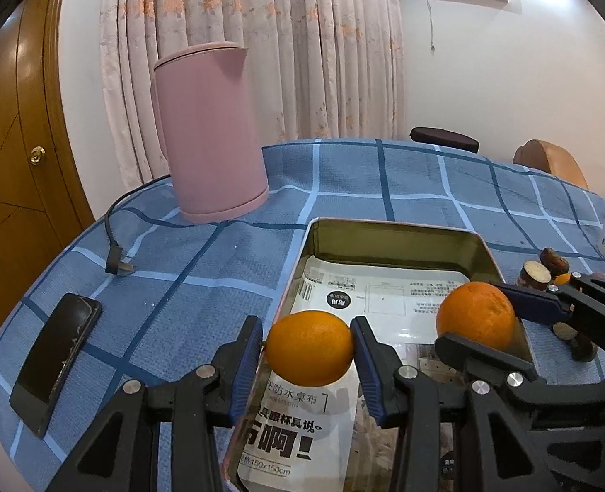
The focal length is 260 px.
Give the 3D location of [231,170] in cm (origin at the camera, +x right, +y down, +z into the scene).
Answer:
(-8.7, -9.3, 29.6)

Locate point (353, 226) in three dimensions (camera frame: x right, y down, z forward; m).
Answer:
(0.042, -0.016, 0.210)

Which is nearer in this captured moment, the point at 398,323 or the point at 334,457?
the point at 334,457

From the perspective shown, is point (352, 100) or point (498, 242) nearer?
point (498, 242)

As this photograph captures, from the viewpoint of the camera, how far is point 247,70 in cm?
94.6

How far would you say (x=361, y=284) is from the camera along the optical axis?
0.679 feet

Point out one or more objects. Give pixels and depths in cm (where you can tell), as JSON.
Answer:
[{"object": "open metal tin", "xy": [383, 225], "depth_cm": 20.1}, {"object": "black phone", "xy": [56, 356]}, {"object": "pink kettle", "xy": [210, 137], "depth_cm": 26.4}]

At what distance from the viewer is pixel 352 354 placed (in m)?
0.10

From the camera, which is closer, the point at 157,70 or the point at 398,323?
the point at 398,323

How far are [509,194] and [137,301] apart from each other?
53.9 centimetres

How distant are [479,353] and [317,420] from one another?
91mm

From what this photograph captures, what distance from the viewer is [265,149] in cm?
41.5

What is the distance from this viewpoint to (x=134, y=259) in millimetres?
256

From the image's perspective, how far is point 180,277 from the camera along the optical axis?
22.5 cm

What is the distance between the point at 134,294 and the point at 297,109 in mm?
1299

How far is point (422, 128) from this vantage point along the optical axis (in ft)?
6.33

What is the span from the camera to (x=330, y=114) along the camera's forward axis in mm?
1389

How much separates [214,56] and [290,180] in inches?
8.91
